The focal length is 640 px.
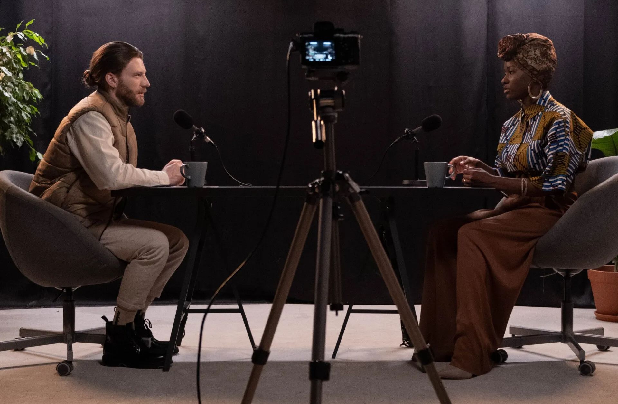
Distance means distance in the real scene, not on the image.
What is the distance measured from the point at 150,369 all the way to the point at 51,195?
2.69ft

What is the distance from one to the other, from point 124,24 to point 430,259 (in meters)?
2.82

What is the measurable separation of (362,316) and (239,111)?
1.62 metres

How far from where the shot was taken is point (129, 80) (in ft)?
9.24

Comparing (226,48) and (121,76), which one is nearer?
(121,76)

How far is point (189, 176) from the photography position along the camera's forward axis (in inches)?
99.9

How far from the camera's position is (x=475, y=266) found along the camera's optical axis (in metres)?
2.50

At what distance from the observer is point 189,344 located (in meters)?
3.11

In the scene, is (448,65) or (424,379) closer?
(424,379)

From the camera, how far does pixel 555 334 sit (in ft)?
9.16

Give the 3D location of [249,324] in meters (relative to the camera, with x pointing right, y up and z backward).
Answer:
(-0.34, -0.71, -3.69)

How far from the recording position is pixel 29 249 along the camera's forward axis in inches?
98.7

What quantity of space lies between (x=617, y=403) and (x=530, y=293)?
227 centimetres

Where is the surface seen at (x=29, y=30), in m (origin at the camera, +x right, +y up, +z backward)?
(-1.64, 1.01, -3.74)

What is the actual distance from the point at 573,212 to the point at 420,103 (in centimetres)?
196

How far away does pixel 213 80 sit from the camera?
14.5 feet

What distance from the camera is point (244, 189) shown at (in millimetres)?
2498

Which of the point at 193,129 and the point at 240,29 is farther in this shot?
the point at 240,29

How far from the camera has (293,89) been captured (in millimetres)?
4344

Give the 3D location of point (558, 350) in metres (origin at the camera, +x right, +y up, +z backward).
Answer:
(1.16, -0.69, -2.96)

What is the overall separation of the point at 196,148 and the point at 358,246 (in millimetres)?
1313
